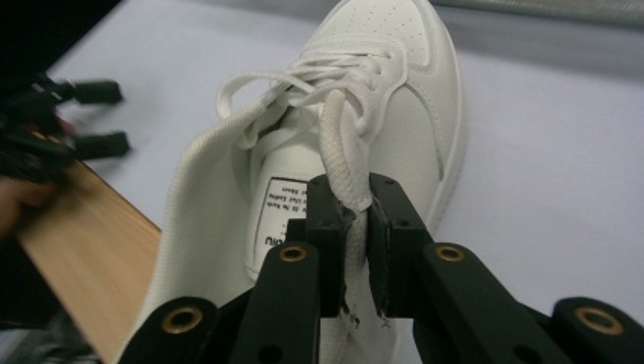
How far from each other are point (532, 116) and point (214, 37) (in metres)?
0.303

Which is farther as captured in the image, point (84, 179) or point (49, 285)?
point (84, 179)

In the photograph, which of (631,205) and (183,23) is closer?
(631,205)

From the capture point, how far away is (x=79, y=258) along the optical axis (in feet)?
0.921

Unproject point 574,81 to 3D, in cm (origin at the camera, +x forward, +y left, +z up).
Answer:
(19.2, -14.8, 5.9)

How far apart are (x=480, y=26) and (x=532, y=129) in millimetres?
94

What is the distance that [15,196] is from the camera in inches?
11.76

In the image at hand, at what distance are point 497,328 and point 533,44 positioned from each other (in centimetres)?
22.6

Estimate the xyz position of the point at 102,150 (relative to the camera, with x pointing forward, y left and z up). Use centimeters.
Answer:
(27.9, 18.6, 2.6)

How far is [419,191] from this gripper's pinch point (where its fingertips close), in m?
0.050

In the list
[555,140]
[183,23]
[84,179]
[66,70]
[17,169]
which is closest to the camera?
[555,140]

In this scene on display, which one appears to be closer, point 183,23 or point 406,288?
point 406,288

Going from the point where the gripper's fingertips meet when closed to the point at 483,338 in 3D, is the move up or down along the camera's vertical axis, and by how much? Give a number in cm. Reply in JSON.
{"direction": "down", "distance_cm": 1.6}

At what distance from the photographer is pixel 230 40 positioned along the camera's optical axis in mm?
333

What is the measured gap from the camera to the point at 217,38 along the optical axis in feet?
1.120

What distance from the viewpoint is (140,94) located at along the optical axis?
34.1 centimetres

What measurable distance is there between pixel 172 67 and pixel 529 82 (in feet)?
1.063

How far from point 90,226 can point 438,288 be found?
1.079 ft

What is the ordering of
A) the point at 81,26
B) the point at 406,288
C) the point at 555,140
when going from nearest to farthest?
the point at 406,288 → the point at 555,140 → the point at 81,26

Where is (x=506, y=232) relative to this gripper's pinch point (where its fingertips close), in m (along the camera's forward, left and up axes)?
(0.054, -0.085, -0.019)

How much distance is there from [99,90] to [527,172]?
37.4 cm

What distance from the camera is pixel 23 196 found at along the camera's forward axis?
0.304 metres

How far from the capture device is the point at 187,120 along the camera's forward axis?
0.965 ft

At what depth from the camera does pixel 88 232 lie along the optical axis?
292mm

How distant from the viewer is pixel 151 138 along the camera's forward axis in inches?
11.82

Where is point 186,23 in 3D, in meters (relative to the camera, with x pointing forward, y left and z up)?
(0.379, 0.156, 0.183)

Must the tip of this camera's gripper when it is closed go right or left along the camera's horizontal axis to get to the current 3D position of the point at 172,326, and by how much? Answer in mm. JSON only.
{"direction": "left", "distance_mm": 33}
